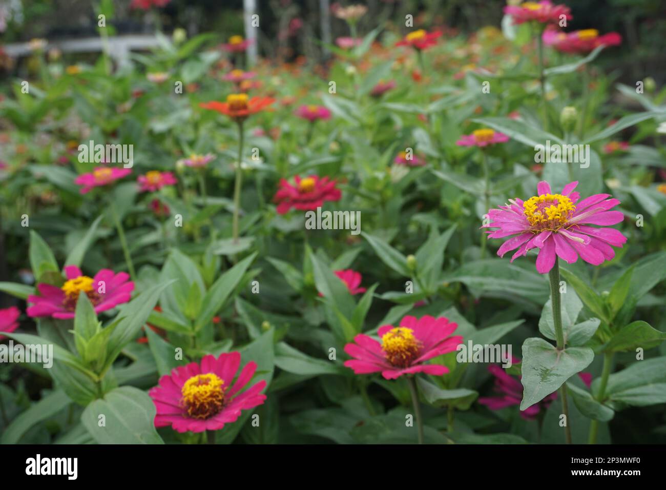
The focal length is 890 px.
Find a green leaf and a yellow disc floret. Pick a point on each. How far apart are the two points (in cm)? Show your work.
Green leaf: at (122, 418), depth ~ 45.9 cm
Yellow disc floret: at (548, 211), depth ~ 41.5 cm
Gap across the image ~ 23.3 cm
Depth gap = 45.9 - 41.5 = 4.4 cm
Total distance = sqrt(gap across the image**2 + depth gap**2) = sqrt(23.3**2 + 4.4**2) = 23.7 cm
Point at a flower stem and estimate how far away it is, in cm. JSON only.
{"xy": [559, 335], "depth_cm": 43.2}
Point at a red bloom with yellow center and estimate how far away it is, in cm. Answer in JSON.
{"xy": [404, 347], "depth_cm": 47.4}
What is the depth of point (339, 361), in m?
0.549
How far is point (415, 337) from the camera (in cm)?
48.9
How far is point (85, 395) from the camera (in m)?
0.482
